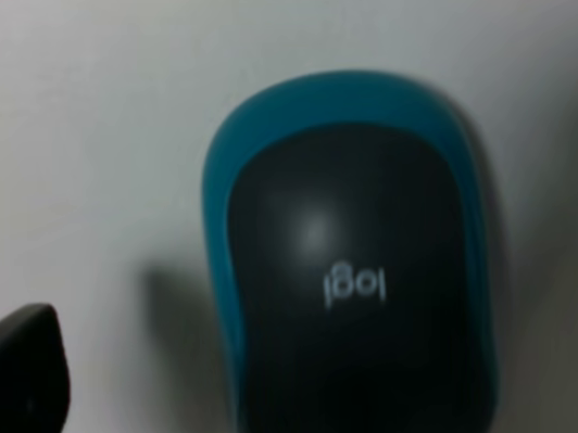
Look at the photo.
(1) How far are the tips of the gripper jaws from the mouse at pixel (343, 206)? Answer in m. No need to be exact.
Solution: About 0.03 metres
